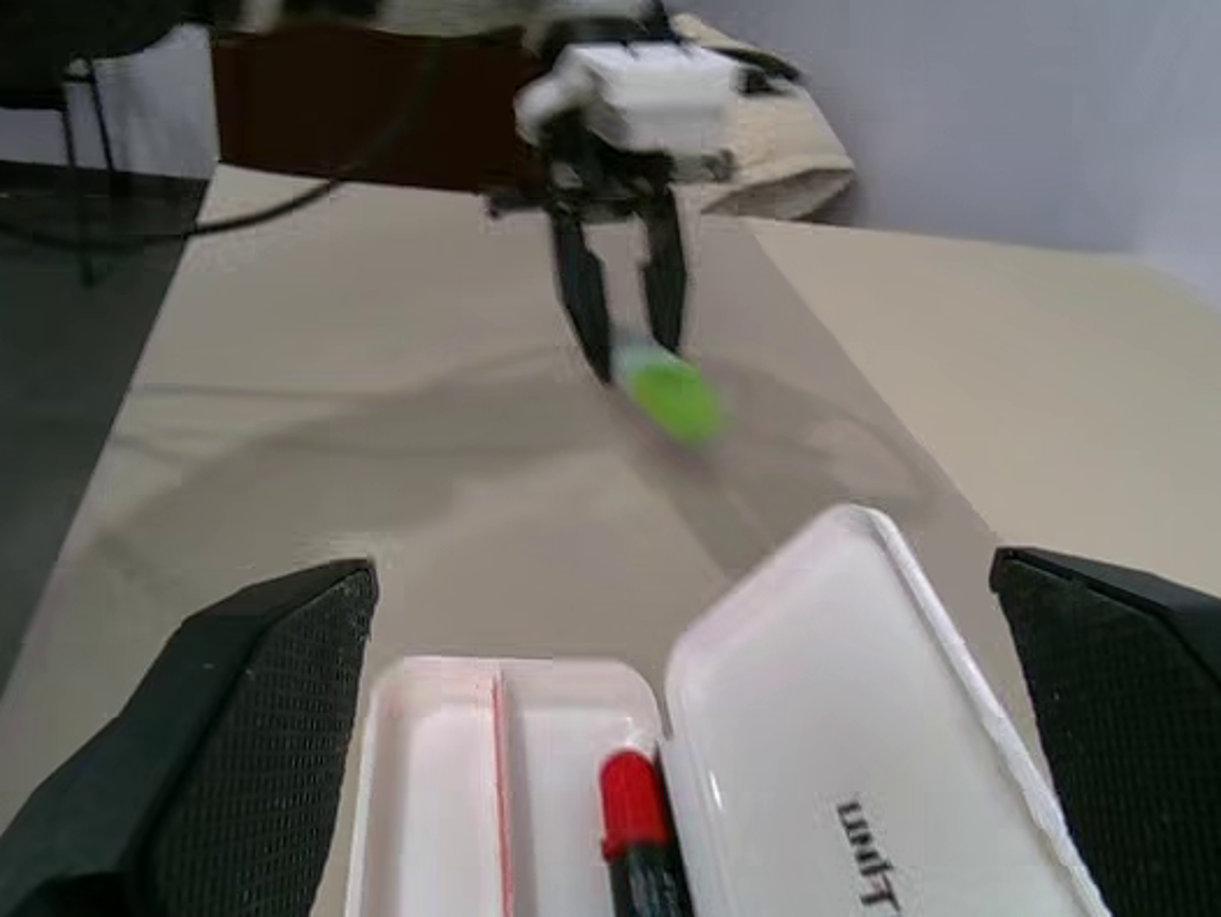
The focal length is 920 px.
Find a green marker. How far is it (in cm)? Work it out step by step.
Pixel: (665, 386)
Opposite edges: (645, 410), (690, 366)
Apparent size = √((690 − 645)² + (410 − 366)²) = 63 px
True size ≈ 2.6 cm
Distance = focal length × true size / apparent size = 920 × 2.6 / 63 = 38.0 cm
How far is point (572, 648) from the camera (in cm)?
31.2
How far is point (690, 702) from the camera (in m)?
0.275
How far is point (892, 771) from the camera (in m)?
0.207
